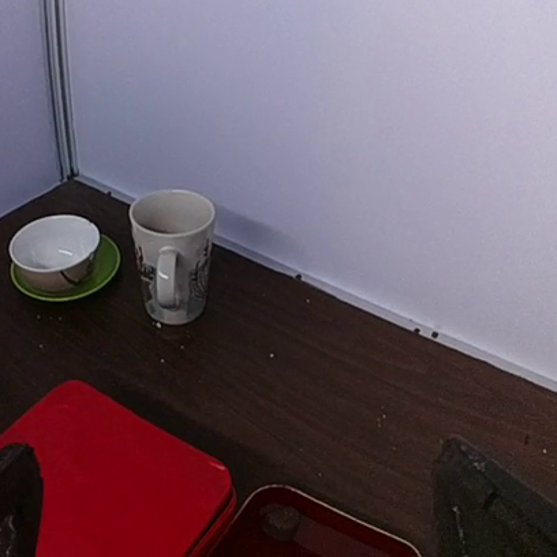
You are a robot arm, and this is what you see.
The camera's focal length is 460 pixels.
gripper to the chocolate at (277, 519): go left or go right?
right
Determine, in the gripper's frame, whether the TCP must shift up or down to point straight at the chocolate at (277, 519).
down
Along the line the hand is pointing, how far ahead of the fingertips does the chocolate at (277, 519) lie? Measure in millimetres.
146
